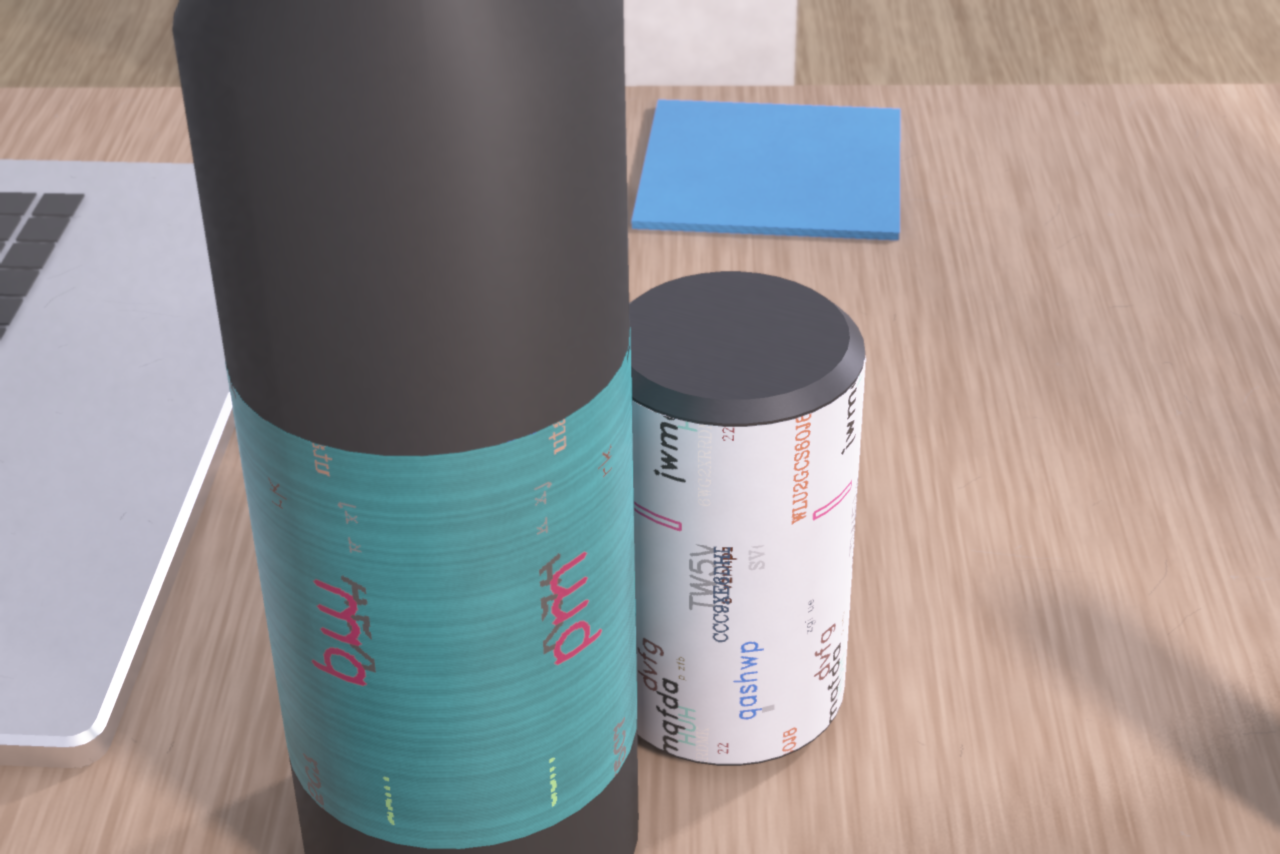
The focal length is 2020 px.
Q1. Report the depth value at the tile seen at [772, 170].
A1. 0.810 m.

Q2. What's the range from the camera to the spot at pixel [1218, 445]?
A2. 0.664 m.

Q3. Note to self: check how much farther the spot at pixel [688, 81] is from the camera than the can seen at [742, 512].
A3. 1.700 m.

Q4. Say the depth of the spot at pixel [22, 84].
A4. 2.513 m.

